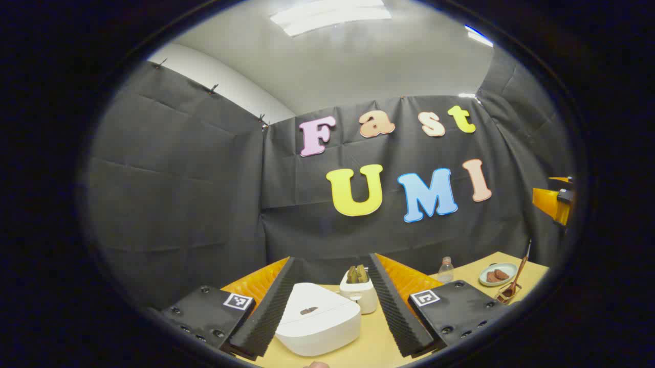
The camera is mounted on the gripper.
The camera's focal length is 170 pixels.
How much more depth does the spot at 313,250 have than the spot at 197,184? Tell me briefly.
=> by 24.2 cm
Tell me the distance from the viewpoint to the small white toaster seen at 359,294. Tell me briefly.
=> 45.2 cm.
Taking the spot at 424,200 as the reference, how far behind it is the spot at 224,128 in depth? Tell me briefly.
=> 15.3 cm, approximately.
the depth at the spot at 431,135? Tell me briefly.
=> 90.3 cm from the camera.
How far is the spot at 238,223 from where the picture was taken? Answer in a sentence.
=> Its depth is about 95.0 cm.
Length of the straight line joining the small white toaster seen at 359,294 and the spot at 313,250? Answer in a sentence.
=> It comes to 56.1 cm.
